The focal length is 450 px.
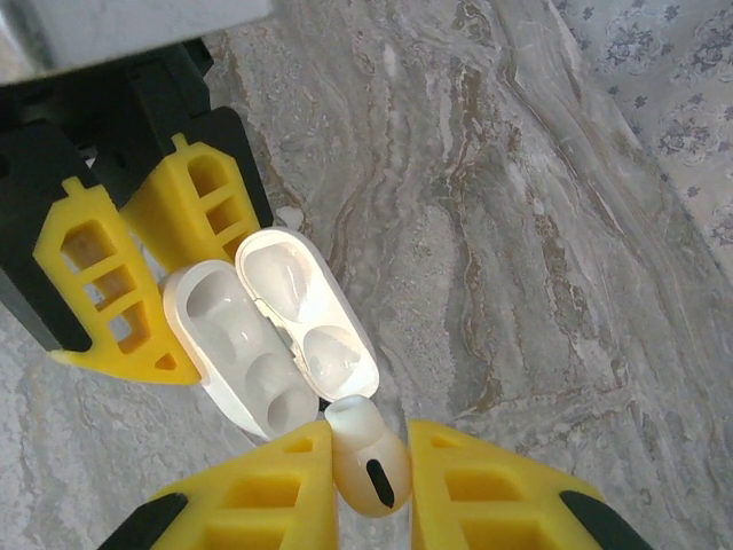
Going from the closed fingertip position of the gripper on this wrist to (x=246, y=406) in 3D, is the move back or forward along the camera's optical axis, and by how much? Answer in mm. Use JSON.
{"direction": "forward", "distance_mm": 29}

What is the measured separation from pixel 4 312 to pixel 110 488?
111mm

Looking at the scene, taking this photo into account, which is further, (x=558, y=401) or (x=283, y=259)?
(x=558, y=401)

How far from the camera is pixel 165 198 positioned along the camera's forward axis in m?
0.122

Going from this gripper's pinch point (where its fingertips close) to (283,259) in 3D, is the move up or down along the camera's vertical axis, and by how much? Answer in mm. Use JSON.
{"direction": "up", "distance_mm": 40}

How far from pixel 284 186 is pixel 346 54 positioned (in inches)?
5.39

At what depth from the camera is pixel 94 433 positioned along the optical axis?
24.2 centimetres

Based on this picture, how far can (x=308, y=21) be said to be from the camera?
364 millimetres

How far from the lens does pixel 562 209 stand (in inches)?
16.75

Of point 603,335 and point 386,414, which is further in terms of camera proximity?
point 603,335

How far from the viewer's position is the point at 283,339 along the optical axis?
13.3 cm

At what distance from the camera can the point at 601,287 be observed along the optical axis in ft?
1.379

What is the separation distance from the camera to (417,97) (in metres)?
0.389

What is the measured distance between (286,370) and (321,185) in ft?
0.727

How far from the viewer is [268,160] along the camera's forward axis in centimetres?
32.1

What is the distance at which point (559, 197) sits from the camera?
0.427 meters

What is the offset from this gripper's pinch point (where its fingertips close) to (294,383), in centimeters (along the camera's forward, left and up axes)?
(4.0, 2.3, 0.3)

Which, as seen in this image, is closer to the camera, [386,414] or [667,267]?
[386,414]

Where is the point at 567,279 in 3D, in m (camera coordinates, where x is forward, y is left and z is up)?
(0.405, -0.181, -0.004)

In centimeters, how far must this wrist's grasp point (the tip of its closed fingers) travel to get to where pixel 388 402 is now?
22.5

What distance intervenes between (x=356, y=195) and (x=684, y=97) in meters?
0.347

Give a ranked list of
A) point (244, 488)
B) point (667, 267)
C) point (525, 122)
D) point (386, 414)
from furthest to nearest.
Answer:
point (667, 267) → point (525, 122) → point (386, 414) → point (244, 488)

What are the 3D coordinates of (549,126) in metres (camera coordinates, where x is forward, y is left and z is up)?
(0.447, -0.181, 0.148)

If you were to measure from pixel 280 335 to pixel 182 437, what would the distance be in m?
0.169

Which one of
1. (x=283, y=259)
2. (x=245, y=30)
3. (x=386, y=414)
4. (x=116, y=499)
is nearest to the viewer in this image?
(x=283, y=259)

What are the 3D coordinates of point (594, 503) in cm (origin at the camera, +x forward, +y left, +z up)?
(6.0, -3.1, -3.1)

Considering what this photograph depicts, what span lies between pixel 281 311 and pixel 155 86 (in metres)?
0.065
